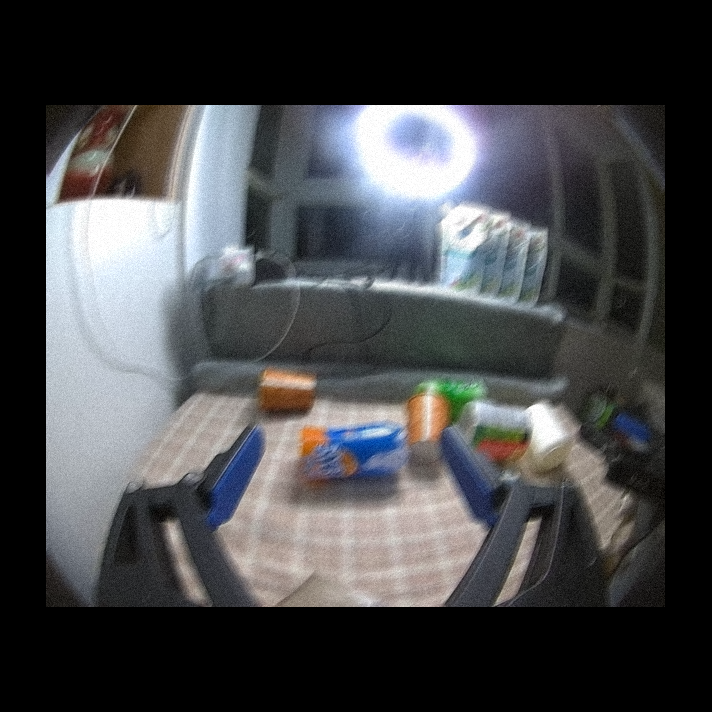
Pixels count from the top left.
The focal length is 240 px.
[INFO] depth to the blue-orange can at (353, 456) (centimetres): 24.6
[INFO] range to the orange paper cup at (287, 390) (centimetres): 35.5
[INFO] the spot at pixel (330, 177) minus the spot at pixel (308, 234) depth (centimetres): -17.9
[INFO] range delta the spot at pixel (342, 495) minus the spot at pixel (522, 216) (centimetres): -65.3
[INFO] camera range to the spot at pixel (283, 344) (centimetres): 43.9
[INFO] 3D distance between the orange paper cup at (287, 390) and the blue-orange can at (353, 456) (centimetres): 16.0
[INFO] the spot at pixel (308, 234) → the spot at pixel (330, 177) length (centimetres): 32.1
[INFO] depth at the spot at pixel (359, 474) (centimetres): 25.5
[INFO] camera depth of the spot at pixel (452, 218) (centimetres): 45.4
